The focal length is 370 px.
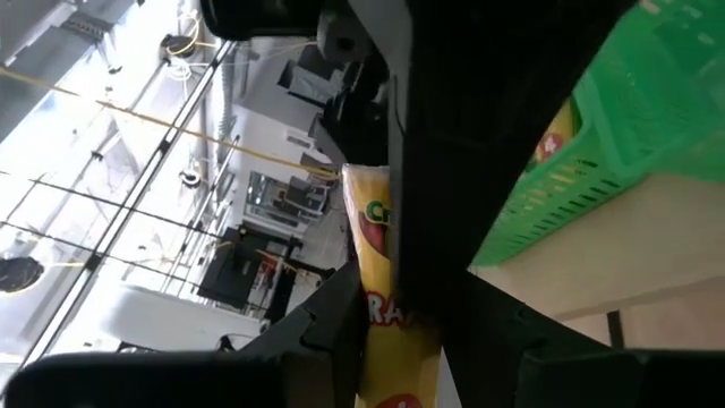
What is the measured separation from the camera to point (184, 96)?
413.0 cm

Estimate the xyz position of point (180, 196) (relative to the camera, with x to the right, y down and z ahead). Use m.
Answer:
(-2.102, -0.125, 4.154)

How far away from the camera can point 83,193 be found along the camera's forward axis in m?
3.47

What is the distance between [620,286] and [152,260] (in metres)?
4.15

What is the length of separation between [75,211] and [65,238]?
26.4cm

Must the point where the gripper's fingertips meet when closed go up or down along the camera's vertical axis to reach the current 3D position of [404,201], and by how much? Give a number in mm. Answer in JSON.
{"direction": "up", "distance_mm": 20}

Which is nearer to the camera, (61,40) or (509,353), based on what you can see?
(509,353)

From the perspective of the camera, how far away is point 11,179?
2.94 metres

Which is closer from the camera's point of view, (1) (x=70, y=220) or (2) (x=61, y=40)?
(2) (x=61, y=40)

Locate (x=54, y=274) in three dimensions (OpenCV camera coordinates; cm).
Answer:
(-274.7, 59.4, 321.0)

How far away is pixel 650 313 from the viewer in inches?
11.74

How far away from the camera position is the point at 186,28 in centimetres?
408.6

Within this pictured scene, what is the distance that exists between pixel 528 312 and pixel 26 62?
3.83 m

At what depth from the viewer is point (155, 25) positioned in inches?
147.25

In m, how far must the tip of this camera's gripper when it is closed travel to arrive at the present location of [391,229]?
0.03

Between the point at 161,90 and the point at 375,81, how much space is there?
176.88 inches

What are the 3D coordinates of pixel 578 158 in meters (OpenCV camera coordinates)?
(0.096, -0.022, 0.165)

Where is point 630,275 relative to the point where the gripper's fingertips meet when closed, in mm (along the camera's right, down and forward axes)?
(116, 13, 63)

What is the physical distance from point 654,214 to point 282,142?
556.7cm

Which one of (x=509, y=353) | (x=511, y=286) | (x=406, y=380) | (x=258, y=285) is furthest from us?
(x=258, y=285)

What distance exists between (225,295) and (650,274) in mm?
2800

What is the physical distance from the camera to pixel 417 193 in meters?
0.07

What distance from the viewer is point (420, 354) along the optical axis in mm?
85

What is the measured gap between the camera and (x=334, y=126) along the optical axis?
0.15m

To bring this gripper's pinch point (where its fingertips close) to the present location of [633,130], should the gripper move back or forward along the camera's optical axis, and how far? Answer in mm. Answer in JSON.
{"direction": "forward", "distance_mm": 34}

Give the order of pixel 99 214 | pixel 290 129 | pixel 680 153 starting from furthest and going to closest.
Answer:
pixel 290 129
pixel 99 214
pixel 680 153

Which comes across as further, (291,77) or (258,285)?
(291,77)
